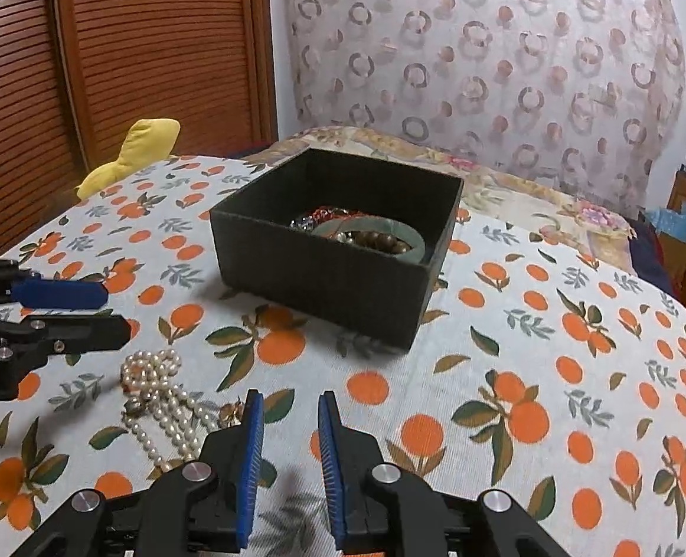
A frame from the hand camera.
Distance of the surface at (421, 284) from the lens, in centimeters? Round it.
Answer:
~17 centimeters
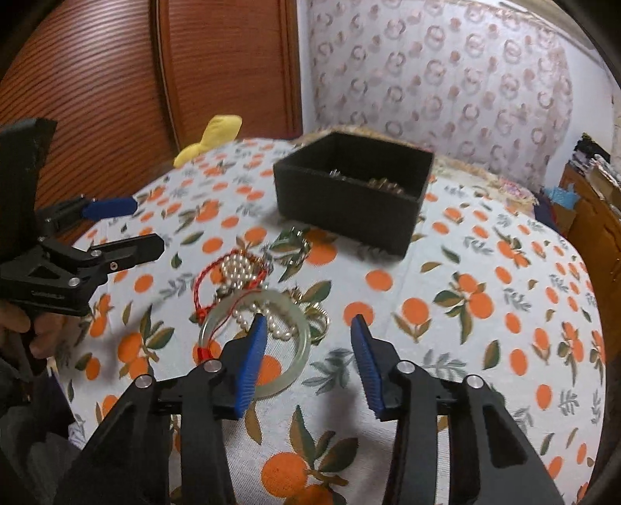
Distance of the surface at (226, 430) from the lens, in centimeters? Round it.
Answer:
~10 centimeters
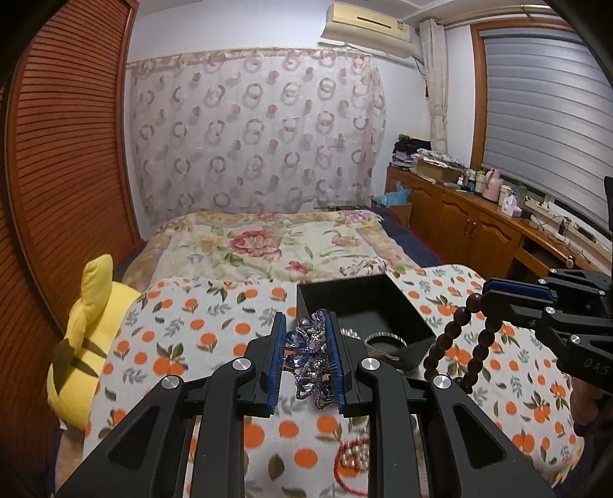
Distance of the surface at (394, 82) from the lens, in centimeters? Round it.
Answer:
~170 centimeters
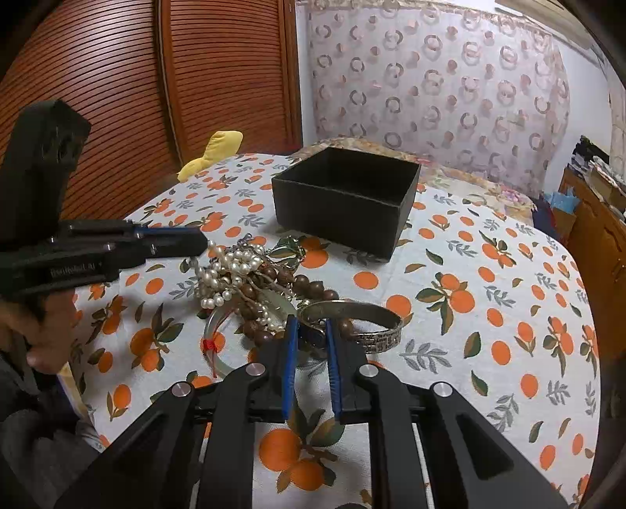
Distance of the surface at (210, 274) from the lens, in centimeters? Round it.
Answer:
~16 centimeters
